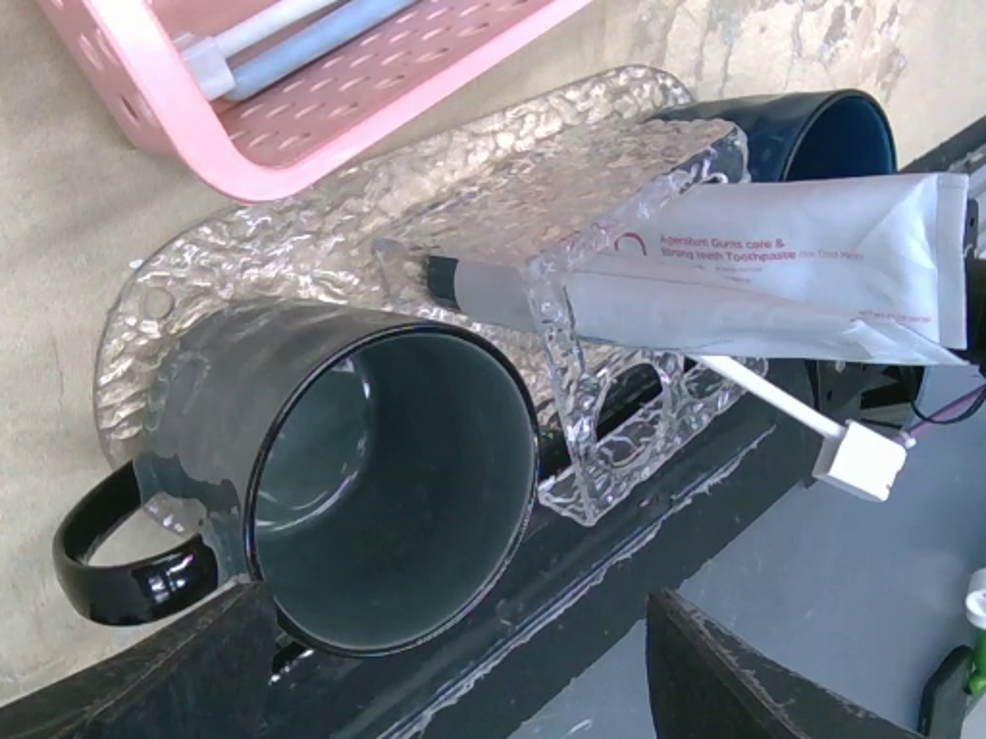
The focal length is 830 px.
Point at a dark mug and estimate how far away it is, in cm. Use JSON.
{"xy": [337, 432], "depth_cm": 28.3}
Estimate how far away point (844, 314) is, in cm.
18.1
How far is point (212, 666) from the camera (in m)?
0.114
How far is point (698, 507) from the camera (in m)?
0.448
